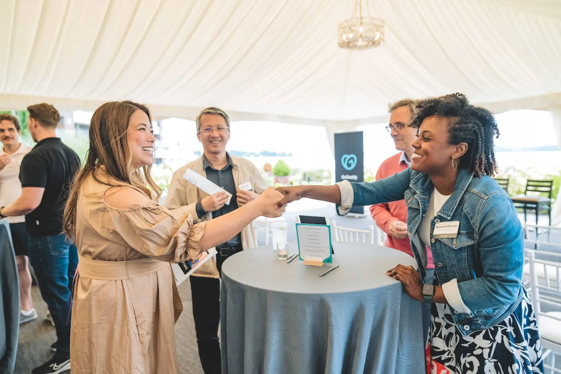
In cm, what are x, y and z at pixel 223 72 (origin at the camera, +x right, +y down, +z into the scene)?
(-90, -181, 519)

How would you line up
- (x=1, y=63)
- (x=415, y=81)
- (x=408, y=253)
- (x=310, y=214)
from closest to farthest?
(x=408, y=253)
(x=1, y=63)
(x=415, y=81)
(x=310, y=214)

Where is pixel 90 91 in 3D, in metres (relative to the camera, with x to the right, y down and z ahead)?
(-2.83, -1.42, 4.91)

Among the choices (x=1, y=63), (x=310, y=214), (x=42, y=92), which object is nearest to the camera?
(x=1, y=63)

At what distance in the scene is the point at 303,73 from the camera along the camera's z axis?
20.2ft

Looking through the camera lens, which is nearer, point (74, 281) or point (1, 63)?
point (74, 281)

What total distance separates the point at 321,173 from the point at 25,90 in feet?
28.5

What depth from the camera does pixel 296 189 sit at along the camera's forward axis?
176cm

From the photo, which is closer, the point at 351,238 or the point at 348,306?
the point at 348,306

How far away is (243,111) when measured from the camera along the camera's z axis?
7.50 meters

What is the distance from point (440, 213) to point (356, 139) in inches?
273

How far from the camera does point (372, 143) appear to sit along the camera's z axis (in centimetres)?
963

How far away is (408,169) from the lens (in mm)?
1628

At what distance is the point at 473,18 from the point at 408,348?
423 cm

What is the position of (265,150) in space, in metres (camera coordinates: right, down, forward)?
(-0.47, -1.13, 10.10)

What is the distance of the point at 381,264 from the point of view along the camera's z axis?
1567mm

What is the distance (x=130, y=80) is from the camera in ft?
15.7

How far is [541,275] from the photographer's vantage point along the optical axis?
2.63m

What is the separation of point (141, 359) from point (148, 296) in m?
0.23

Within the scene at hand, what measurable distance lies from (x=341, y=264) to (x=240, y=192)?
80cm

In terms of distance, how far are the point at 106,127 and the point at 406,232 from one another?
64.8 inches

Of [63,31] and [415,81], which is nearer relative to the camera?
[63,31]

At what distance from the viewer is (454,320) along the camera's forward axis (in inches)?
51.4
